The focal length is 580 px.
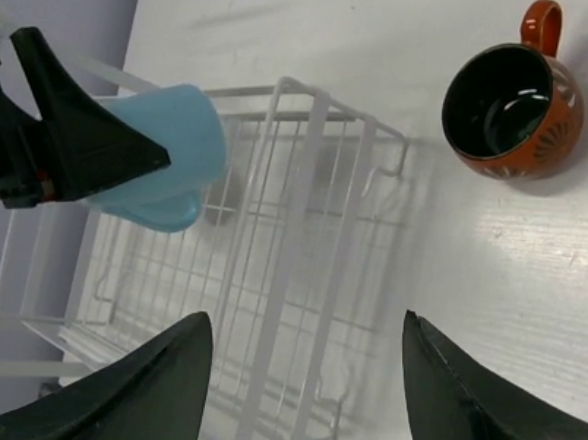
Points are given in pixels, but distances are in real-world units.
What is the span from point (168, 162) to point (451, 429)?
0.35m

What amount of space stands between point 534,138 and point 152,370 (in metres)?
0.29

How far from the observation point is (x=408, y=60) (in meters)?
0.48

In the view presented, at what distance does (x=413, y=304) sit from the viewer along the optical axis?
42.8cm

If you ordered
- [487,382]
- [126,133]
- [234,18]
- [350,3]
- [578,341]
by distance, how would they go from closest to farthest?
[487,382] → [578,341] → [126,133] → [350,3] → [234,18]

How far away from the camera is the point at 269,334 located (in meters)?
0.39

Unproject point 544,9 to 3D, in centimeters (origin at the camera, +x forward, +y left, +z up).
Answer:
(34.1, -15.0, 12.6)

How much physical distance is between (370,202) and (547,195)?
148 millimetres

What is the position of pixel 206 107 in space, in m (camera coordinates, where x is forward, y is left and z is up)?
(0.448, 0.066, 0.085)

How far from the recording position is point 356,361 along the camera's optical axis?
45.5 cm

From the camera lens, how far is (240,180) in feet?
1.99

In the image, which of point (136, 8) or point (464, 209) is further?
point (136, 8)

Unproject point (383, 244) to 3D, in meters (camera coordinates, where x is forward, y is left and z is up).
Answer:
(0.458, -0.072, -0.020)

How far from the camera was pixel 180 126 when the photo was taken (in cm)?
43.0

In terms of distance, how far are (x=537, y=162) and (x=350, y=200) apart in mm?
134

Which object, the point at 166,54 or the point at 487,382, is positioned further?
the point at 166,54

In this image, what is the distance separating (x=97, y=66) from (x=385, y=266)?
306mm

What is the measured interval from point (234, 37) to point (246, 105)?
9.3 centimetres

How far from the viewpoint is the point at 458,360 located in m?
0.11

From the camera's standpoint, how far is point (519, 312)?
36.8 cm

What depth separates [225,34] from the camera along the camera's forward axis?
0.68 meters

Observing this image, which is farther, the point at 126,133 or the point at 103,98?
the point at 103,98

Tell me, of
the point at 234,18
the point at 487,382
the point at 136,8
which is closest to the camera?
the point at 487,382
